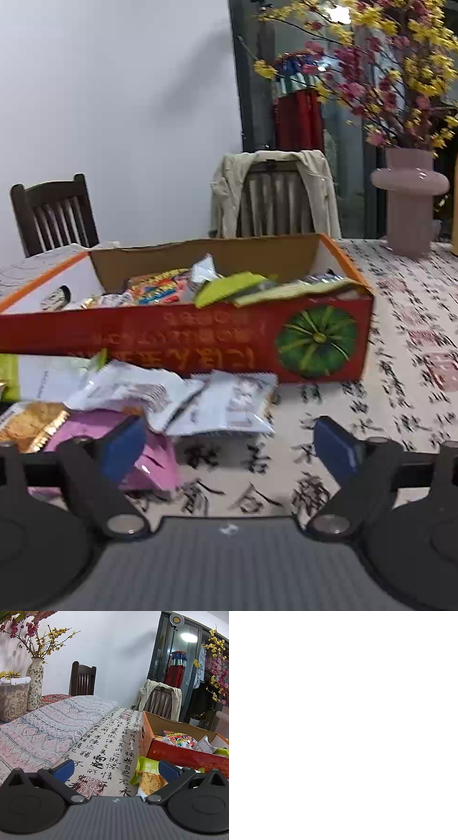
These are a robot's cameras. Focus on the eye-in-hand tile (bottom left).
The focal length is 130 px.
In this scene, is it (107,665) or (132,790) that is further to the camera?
(107,665)

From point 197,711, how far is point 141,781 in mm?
3644

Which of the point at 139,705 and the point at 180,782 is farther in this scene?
the point at 139,705

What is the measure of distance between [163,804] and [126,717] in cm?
53.7

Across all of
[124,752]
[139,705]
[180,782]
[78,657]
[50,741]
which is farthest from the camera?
[139,705]

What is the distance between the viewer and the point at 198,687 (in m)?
2.477

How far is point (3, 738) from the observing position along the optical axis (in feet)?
0.684

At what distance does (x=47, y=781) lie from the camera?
7.3 centimetres

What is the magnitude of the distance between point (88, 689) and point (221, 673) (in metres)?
1.074

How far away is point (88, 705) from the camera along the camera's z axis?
56.0 centimetres

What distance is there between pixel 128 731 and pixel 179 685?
1.351m

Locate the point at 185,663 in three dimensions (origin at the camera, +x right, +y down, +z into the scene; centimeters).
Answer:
(88.3, -78.5, 134.3)

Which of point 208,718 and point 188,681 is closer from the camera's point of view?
point 188,681

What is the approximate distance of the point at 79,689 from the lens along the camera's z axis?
3.298ft

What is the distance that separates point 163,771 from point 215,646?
2.752ft

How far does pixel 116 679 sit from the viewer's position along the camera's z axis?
73.93 inches

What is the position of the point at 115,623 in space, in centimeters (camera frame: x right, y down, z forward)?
(0.8, -133.4, 134.7)

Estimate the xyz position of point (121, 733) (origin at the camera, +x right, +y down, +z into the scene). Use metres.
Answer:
(0.020, 0.025, 0.398)

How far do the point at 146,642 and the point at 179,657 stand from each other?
0.712 meters

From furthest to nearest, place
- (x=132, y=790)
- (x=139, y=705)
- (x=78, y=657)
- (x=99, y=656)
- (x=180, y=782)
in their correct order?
(x=139, y=705) → (x=99, y=656) → (x=78, y=657) → (x=132, y=790) → (x=180, y=782)

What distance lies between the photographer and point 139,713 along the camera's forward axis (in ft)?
2.337

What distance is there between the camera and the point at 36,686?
0.401 m

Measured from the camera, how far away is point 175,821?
40mm
